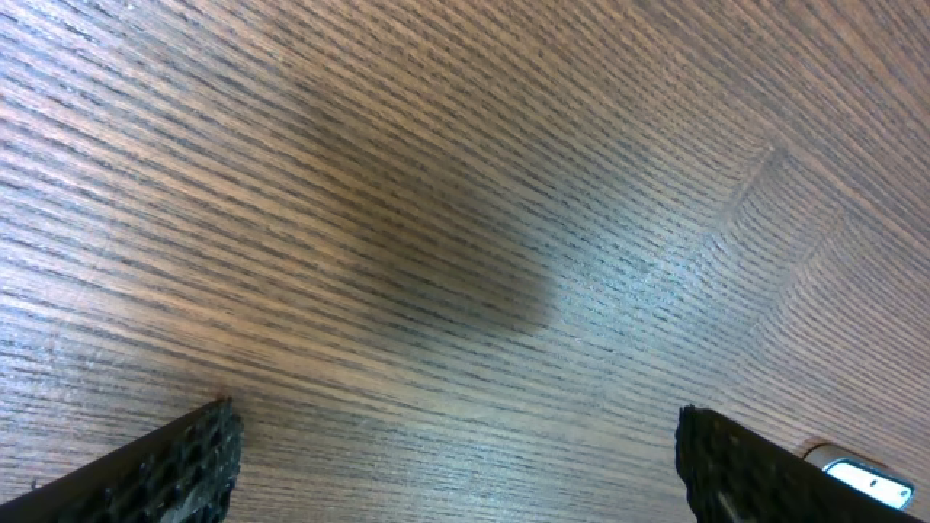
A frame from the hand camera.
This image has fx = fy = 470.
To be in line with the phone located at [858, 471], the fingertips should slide fifteen centimetres right.
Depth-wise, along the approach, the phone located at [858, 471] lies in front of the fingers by five centimetres.
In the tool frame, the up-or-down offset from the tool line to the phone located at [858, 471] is eight centimetres down.
